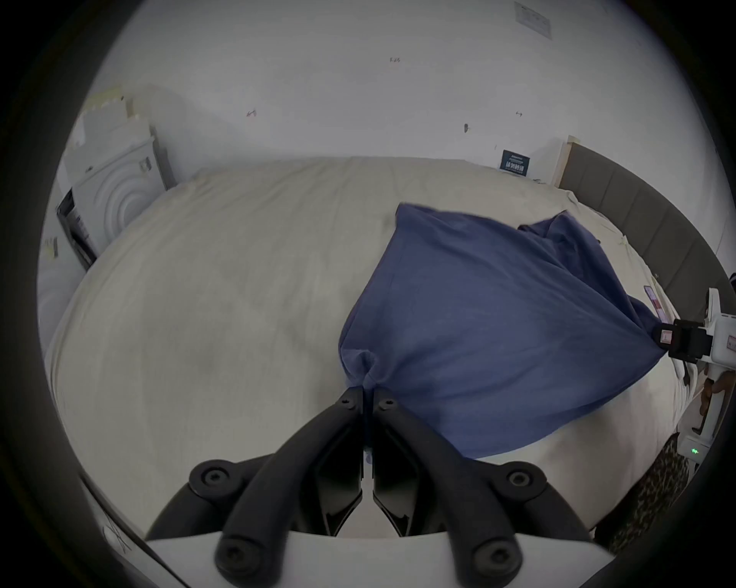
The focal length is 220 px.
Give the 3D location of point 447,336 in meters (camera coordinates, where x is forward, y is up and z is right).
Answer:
(0.194, -0.039, 0.075)

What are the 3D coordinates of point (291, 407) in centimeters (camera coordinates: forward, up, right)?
(16.2, -9.6, -6.6)

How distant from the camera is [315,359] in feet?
0.636

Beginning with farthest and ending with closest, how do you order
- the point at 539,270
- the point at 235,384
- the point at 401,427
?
the point at 539,270
the point at 235,384
the point at 401,427

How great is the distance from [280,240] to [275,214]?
0.336 feet

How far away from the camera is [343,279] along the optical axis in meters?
0.264

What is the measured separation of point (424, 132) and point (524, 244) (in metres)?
0.801

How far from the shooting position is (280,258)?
0.948 feet

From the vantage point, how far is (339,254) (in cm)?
29.6

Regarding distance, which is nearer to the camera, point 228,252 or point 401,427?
point 401,427

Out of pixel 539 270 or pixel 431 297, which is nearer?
pixel 431 297

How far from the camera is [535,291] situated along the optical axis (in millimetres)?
230

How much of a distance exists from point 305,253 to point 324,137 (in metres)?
0.816

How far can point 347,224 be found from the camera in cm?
35.0

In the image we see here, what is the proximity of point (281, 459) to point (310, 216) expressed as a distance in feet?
1.257

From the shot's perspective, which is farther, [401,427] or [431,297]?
[431,297]

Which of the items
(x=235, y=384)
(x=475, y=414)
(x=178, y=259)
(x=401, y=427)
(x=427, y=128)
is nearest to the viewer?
(x=401, y=427)

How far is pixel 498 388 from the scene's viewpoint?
160 millimetres

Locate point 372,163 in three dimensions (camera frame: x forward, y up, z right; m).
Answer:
(0.667, 0.456, 0.012)

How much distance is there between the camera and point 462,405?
0.502 ft

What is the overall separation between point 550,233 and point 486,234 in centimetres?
18.1

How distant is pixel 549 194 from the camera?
0.624 m

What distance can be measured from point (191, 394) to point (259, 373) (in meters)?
0.082
